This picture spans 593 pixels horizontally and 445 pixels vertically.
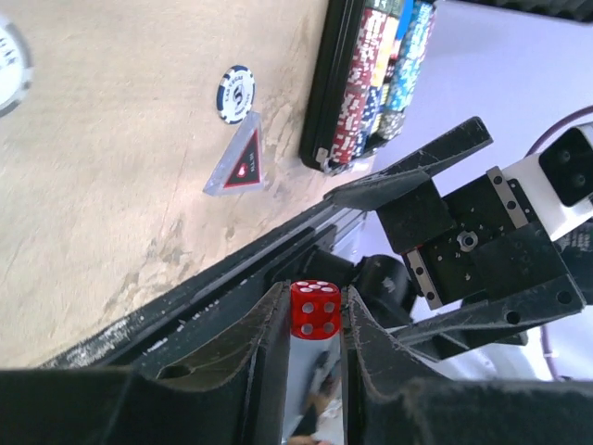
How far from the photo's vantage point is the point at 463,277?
0.278m

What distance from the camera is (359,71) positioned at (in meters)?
0.370

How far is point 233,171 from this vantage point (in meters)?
0.301

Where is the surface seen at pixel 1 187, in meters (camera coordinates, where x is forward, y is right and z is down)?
(0.171, -0.117, -0.014)

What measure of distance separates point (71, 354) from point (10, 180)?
11.5 centimetres

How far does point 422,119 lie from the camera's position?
701 mm

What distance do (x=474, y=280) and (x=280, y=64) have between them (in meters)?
0.223

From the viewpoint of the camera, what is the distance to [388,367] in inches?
2.92

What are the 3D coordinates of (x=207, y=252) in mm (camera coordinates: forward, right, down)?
(327, -70, 24)

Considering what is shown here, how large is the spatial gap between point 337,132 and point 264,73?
0.112 m

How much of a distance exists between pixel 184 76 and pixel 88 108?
2.47 inches

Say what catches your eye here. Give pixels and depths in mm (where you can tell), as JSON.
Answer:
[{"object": "small red die", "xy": [314, 309], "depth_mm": 129}, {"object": "clear-edged red triangle token", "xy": [237, 169]}]

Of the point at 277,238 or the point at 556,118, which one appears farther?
the point at 556,118

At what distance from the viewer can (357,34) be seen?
0.350 m

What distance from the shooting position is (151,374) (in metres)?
0.312

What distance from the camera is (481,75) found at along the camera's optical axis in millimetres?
638

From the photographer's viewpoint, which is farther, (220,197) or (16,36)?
(220,197)

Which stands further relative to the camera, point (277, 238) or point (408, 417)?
point (277, 238)
